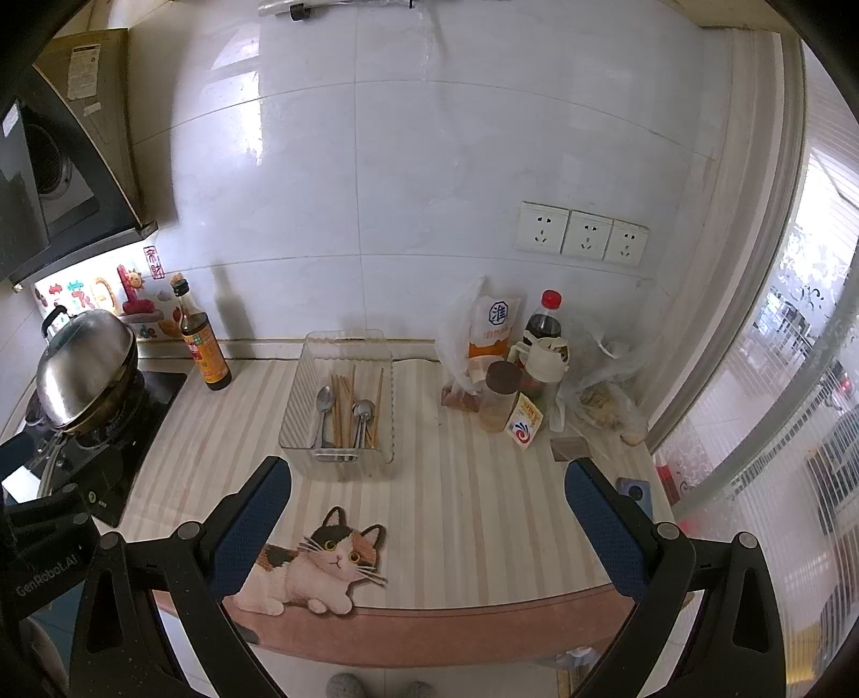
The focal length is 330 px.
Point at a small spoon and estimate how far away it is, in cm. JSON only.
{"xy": [326, 396], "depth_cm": 59.7}
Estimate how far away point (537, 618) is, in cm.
33.3
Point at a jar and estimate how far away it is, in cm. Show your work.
Pixel: (502, 376)
Endpoints: (483, 394), (515, 400)
Span in pixels = √((515 − 483)² + (400 − 394)²) = 33 px
Physical span ≈ 5.3 cm
Distance from the camera = focal length × physical span ÷ span in pixels = 330 × 5.3 ÷ 33 = 53.0 cm
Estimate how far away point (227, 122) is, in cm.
34.3
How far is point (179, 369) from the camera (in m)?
0.626
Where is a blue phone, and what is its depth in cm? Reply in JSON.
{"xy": [633, 488], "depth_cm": 47.4}
